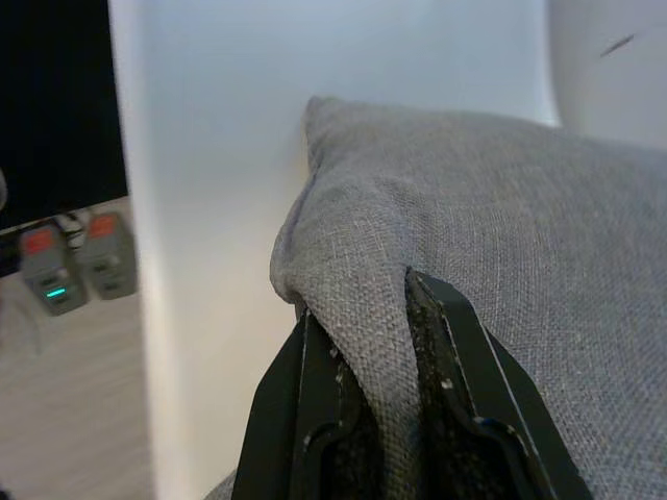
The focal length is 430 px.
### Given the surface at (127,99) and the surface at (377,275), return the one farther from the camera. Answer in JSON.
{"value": "surface at (127,99)"}

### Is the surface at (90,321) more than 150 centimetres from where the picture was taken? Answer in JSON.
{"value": false}

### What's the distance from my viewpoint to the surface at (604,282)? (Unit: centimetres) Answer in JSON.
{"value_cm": 11.5}

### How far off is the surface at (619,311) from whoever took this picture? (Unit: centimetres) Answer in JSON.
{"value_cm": 10.9}

